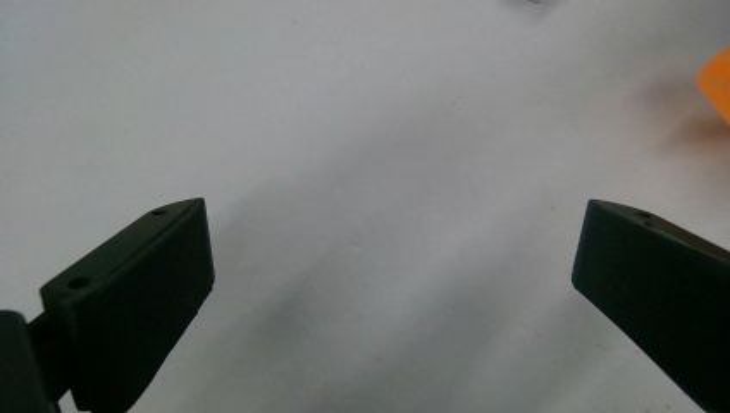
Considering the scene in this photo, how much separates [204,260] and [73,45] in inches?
5.71

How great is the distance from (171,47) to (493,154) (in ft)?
0.465

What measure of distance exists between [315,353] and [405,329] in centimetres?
2.9

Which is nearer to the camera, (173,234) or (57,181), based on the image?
(173,234)

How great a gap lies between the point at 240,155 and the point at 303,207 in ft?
0.108

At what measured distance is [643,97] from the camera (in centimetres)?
14.6

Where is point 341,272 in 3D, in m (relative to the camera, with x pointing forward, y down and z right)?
(0.123, 0.022, -0.008)

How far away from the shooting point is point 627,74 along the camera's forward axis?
0.150 meters

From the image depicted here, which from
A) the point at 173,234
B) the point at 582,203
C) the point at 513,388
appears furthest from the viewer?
the point at 582,203

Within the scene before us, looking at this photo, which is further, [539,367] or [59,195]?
[59,195]

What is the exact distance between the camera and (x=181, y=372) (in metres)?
0.113

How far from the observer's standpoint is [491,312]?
0.386 feet

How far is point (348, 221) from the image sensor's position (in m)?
0.130

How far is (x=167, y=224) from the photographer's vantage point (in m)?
0.073

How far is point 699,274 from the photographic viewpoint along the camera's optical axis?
0.061 m

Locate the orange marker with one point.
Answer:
[715,81]

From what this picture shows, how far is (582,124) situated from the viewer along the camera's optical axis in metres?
0.142

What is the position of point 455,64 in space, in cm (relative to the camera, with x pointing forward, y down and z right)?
(15.4, -5.9, 3.7)
